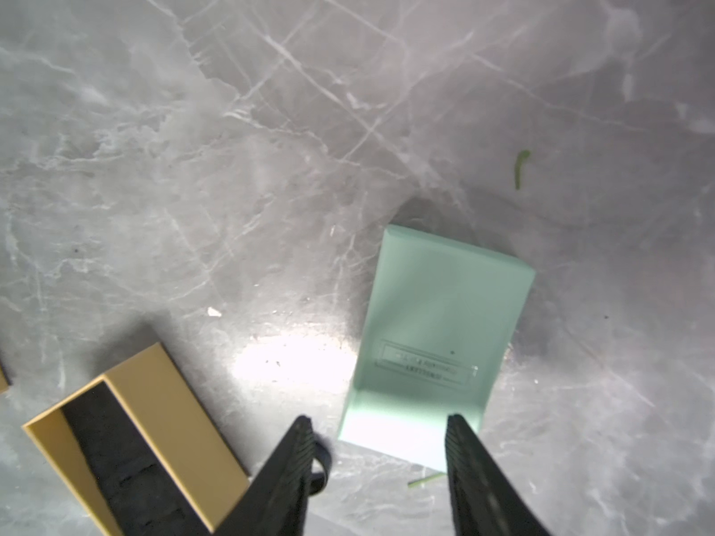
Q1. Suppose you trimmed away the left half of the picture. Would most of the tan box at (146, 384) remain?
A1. No

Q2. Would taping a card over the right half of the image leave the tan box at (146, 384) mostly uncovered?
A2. Yes

